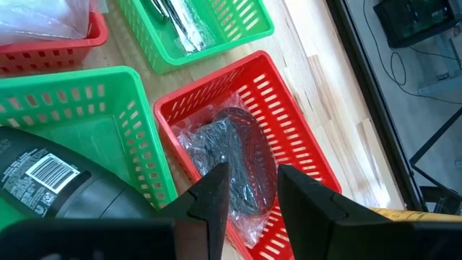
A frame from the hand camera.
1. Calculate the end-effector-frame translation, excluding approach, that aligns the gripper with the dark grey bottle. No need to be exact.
Roughly 115mm to the left and 15mm down.
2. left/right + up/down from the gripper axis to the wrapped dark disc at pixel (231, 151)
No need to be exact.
Move 10mm to the left and 23mm down.
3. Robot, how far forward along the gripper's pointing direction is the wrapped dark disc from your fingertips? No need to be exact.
Around 71mm forward.
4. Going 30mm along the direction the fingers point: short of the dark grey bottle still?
No
